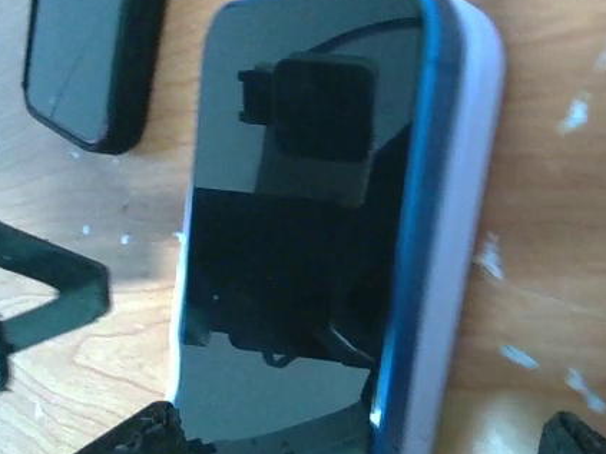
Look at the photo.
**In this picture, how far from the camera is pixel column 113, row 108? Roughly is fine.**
I'd estimate 18 centimetres.

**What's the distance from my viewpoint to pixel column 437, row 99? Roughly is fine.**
Close to 9 centimetres.

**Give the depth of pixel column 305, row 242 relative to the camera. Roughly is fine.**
It's about 11 centimetres away.

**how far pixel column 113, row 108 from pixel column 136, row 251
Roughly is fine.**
5 centimetres

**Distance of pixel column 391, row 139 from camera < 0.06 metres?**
nope

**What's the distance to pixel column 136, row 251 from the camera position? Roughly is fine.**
19 centimetres.

